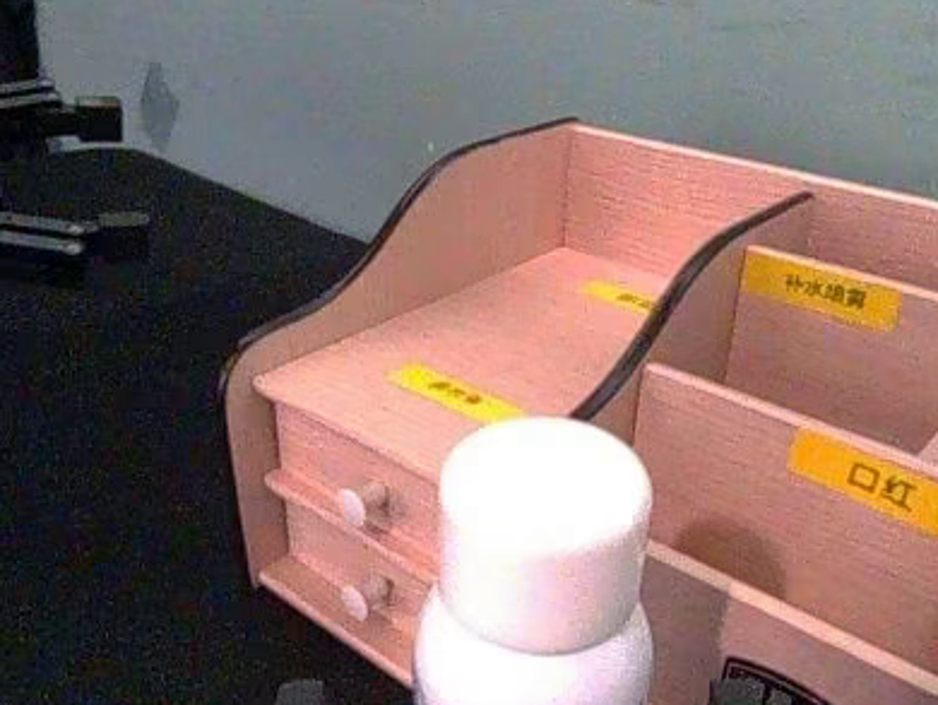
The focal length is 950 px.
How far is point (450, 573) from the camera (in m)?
0.156
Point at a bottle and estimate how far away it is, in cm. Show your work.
Location: (527, 674)
Endpoints: (414, 665), (652, 665)
Size in pixels = 652 - 414 = 238 px
True size ≈ 4.2 cm
Distance from the camera = focal length * true size / size in pixels = 950 * 4.2 / 238 = 16.8 cm
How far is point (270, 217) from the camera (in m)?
0.699
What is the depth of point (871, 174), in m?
0.401
